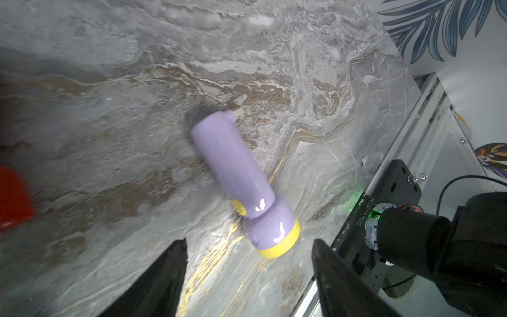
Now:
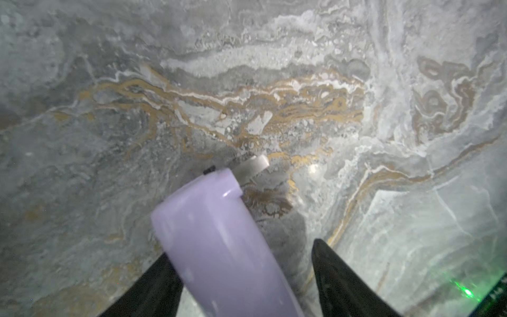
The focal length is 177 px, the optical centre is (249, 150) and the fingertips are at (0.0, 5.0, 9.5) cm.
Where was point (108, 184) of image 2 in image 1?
[155, 122]
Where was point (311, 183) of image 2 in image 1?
[267, 134]
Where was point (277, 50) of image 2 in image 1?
[249, 65]
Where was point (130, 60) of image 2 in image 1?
[174, 58]
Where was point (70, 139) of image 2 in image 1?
[136, 93]
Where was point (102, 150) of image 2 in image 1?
[154, 102]
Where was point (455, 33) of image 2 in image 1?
[328, 71]
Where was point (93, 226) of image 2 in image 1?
[144, 145]
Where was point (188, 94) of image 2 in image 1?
[204, 79]
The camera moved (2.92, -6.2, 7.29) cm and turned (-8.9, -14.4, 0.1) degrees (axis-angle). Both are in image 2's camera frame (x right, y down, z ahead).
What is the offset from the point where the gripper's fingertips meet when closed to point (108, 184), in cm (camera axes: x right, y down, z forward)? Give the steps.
In image 1: (155, 122)
Lens distortion: small
Corrected for the turn = (155, 122) rotated by (8.9, 14.4, -0.1) degrees = (204, 97)
Shift in x = 204 - 108 = 96 px
Pixels from centre = 204 - 249 = -45 px
Depth = (focal length × move right - pixels from centre × move ahead) / shift = (177 × 2.92 - (-45) × 7.29) / 96 = (516.84 - (-328.05)) / 96 = 844.89 / 96 = 8.8 cm
Right of the camera = (x - centre x) × depth / focal length = (108 - 249) × 8.8 / 177 = -7.0 cm
Down from the camera = (y - centre y) × depth / focal length = (184 - 150) × 8.8 / 177 = 1.7 cm
Offset = (right, down, depth) - fingertips = (-7.0, 1.7, 8.8) - (0.0, 5.0, 9.5) = (-7.0, -3.3, -0.7) cm
Is that point where the fingertips would close? no
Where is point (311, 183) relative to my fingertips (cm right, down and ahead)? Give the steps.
In image 1: (267, 134)
Lens distortion: small
Corrected for the turn = (267, 134) rotated by (8.9, 14.4, -0.1) degrees = (315, 104)
Shift in y = 104 - 183 = -79 px
Pixels from centre = 104 - 150 = -46 px
Depth = (focal length × move down - pixels from centre × move ahead) / shift = (177 × (-6.2) - (-46) × 7.29) / (-79) = (-1097.4 - (-335.34)) / (-79) = -762.06 / (-79) = 9.6 cm
Right of the camera = (x - centre x) × depth / focal length = (311 - 249) × 9.6 / 177 = 3.4 cm
Down from the camera = (y - centre y) × depth / focal length = (183 - 150) × 9.6 / 177 = 1.8 cm
Offset = (right, down, depth) - fingertips = (3.4, 1.8, 9.6) - (0.0, 5.0, 9.5) = (3.4, -3.2, 0.1) cm
Is that point where the fingertips would close? no
